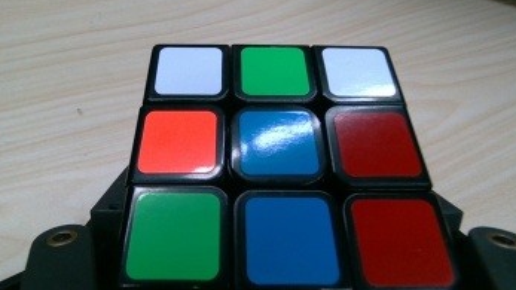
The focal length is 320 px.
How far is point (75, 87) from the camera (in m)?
0.189
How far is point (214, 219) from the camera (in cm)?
6.2
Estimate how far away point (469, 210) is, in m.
0.157
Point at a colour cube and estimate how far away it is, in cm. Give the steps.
Location: (286, 229)
Edge pixels: (127, 183), (430, 183)
Apparent size = 430 - 127 = 303 px
Real size: about 6.2 cm
Depth = focal length * real size / apparent size = 320 * 6.2 / 303 = 6.5 cm
